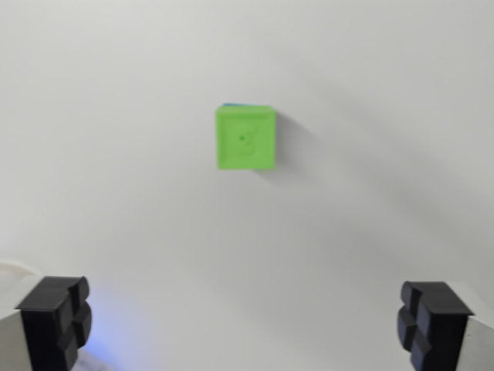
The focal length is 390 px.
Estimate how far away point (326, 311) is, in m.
0.522
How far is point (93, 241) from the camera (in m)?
0.494
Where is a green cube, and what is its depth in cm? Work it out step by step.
Position in the image: (245, 127)
Opposite edges: (217, 137), (275, 137)
Apparent size = 275 - 217 = 58 px
Actual size ≈ 5.3 cm
Depth = focal length · actual size / apparent size = 390 · 5.3 / 58 = 35.6 cm
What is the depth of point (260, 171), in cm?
47.0
